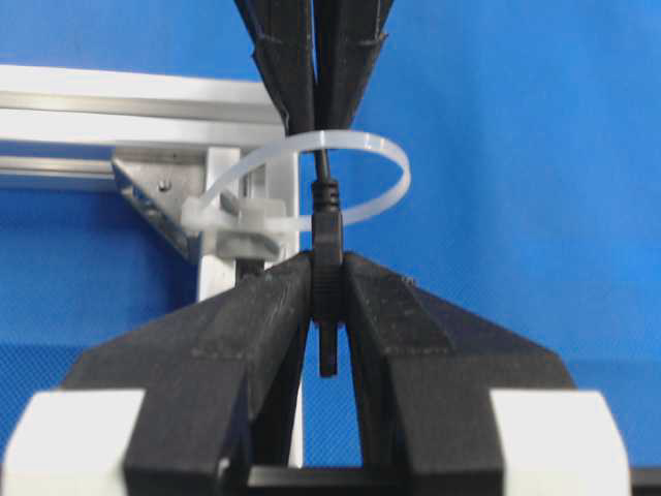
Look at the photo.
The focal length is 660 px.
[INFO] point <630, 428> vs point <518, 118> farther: Point <518, 118>
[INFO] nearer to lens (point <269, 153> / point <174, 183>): Point <269, 153>
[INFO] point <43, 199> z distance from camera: 227 millimeters
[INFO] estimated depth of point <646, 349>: 232 millimeters
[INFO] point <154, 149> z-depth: 213 millimeters
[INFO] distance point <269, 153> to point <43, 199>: 107 millimeters
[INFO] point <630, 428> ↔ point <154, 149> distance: 181 millimeters
